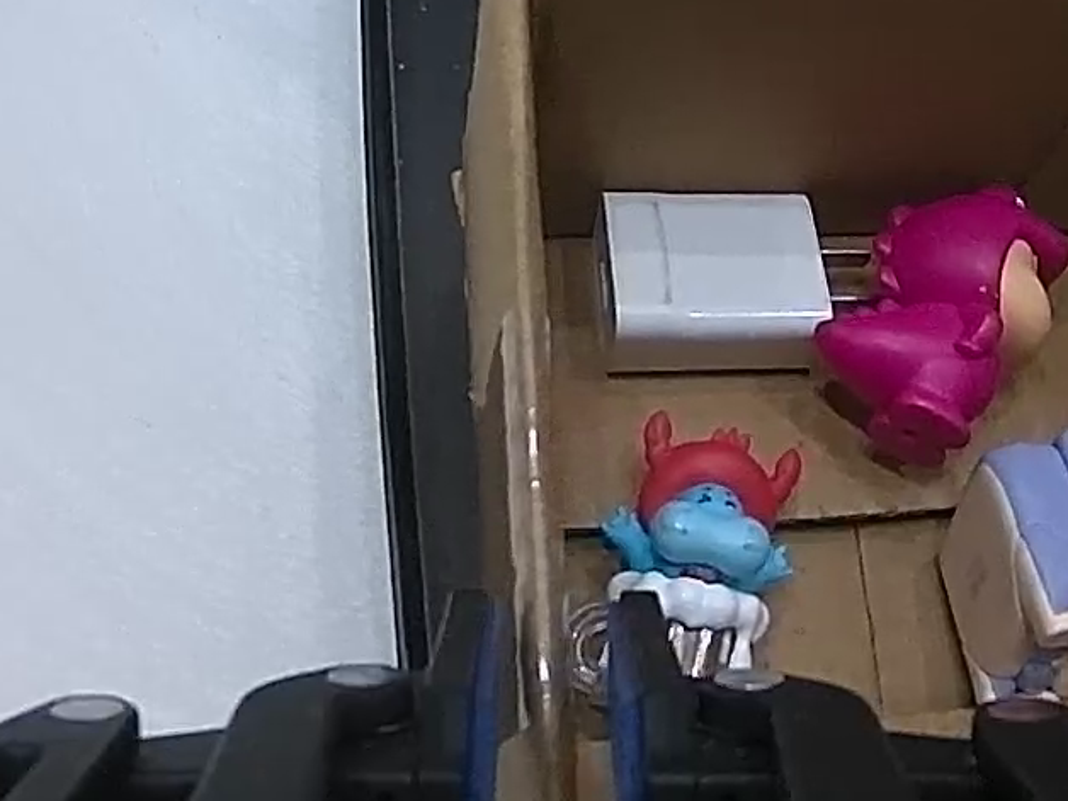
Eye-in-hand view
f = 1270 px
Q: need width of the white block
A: That'd be about 4.7cm.
